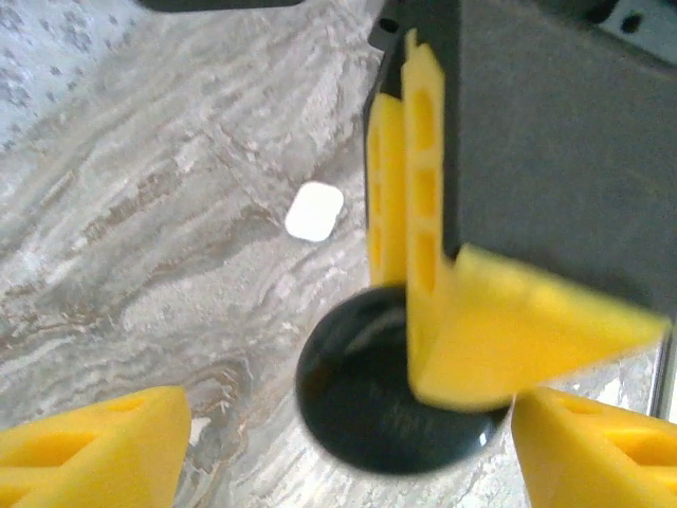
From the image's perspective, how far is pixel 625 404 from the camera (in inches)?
11.38

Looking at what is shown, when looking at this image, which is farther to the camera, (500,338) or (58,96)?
(58,96)

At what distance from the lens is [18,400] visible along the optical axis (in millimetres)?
345

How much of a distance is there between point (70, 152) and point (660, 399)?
2.042ft

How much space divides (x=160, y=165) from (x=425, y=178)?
1.493ft

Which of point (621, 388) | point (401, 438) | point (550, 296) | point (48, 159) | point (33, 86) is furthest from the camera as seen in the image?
point (33, 86)

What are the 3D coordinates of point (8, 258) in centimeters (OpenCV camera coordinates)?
(-34.3, 0.4, 42.0)

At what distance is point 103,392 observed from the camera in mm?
340

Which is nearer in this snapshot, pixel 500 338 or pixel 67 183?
pixel 500 338

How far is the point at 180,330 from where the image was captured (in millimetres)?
358

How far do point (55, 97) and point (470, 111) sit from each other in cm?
67.8

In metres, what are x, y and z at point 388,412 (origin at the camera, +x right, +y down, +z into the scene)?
(0.009, 0.032, 0.085)

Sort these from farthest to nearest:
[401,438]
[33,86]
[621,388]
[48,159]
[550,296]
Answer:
1. [33,86]
2. [48,159]
3. [621,388]
4. [401,438]
5. [550,296]

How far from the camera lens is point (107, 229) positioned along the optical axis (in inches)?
16.65

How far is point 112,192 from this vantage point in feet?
1.47

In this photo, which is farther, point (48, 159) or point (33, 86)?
point (33, 86)

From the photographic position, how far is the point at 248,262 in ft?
1.26

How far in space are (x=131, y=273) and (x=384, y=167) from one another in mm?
367

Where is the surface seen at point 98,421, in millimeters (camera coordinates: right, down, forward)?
(-43, 29, 72)

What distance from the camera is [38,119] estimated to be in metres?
0.53

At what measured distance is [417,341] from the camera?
0.07 metres

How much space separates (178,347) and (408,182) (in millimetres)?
328

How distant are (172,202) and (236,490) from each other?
0.28 metres
